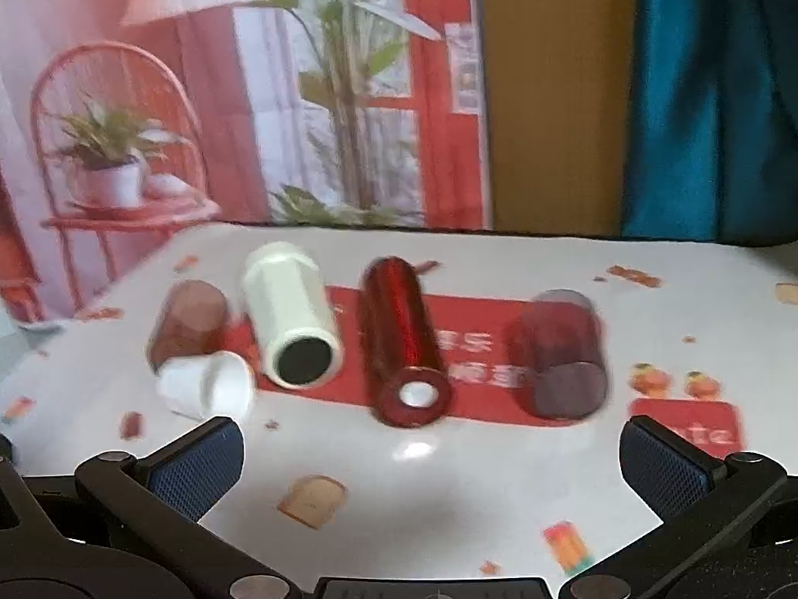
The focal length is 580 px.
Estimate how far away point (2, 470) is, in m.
0.071
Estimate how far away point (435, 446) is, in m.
0.443
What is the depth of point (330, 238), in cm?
78.2
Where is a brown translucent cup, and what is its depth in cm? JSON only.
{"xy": [189, 320], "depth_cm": 52.2}
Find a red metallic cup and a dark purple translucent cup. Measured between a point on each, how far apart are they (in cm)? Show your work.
Red metallic cup: pixel (401, 343), depth ≈ 47.1 cm
Dark purple translucent cup: pixel (564, 355), depth ≈ 43.0 cm
Offset in the image plane ≈ 12.5 cm
Depth offset = 47.1 - 43.0 = 4.1 cm
Total distance = √(offset in the image plane² + depth offset²) = √(12.5² + 4.1²) = 13.2 cm
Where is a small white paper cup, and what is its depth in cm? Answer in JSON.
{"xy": [205, 382], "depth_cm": 45.5}
